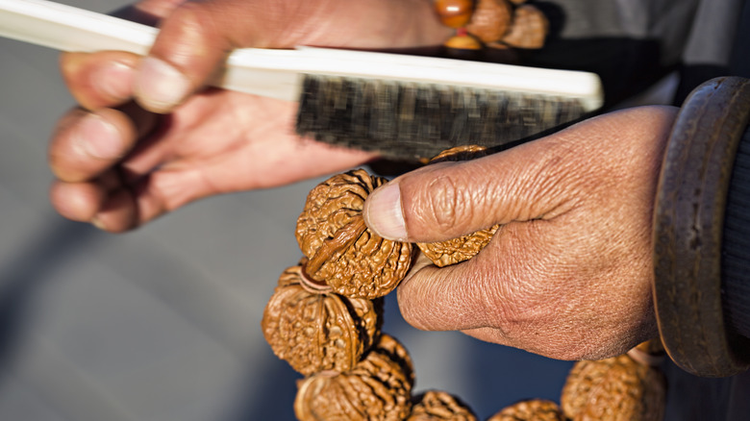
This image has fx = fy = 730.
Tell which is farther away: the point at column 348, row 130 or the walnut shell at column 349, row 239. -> point at column 348, row 130
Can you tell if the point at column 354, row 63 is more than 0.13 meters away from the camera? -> yes
